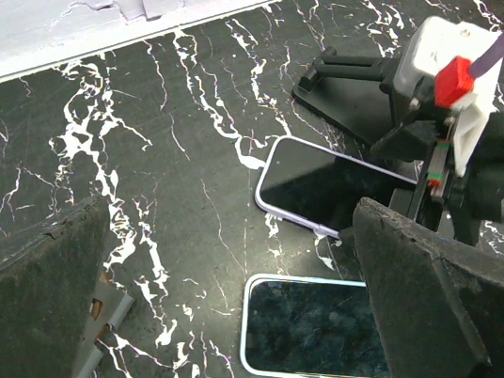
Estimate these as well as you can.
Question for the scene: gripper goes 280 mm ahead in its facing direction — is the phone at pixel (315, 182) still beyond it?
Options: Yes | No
No

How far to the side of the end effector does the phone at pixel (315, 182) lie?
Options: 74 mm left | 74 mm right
74 mm right

